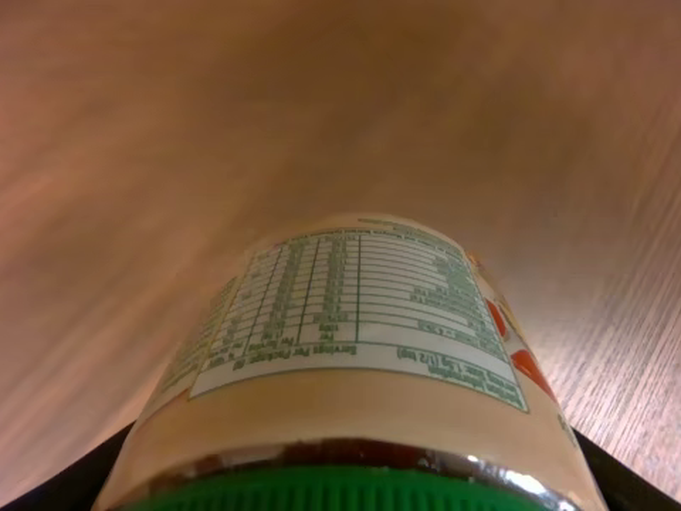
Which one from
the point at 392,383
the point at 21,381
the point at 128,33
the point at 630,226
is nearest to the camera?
the point at 392,383

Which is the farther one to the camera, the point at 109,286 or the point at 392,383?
the point at 109,286

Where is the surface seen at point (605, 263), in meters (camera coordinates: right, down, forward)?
(0.132, 0.004, 0.224)

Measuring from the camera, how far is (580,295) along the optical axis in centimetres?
21.6

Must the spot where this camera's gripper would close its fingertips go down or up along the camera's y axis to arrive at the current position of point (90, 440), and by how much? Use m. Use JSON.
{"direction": "down", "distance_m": 0.025}

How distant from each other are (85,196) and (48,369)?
0.058 meters

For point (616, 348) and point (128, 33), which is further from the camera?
point (616, 348)

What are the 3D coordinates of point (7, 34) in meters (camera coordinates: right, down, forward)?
(-0.115, -0.077, 0.161)

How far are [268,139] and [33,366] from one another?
113 millimetres

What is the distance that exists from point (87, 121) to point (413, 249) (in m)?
0.135

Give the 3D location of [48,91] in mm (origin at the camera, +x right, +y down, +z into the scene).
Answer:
(-102, -57, 162)

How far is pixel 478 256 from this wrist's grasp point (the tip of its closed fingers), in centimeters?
12.8

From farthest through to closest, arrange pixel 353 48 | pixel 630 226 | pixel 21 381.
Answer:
pixel 630 226
pixel 353 48
pixel 21 381

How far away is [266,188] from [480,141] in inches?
4.11

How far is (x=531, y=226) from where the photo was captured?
0.214m

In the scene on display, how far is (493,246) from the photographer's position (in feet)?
0.675

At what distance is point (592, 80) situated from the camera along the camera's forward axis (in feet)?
0.799

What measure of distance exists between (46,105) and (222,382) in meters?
0.146

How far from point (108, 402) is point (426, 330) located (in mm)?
126

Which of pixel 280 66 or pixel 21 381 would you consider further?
pixel 280 66

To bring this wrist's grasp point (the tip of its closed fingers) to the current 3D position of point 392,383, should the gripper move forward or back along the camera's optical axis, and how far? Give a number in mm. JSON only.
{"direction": "back", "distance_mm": 34}

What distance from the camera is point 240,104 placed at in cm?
18.3

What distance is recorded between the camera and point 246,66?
7.32 inches

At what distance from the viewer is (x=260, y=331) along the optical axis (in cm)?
7.3

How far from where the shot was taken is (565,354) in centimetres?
20.8

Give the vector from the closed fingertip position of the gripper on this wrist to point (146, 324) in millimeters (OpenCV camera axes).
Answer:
(-69, -11, 65)

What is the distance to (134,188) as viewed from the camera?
0.166 meters
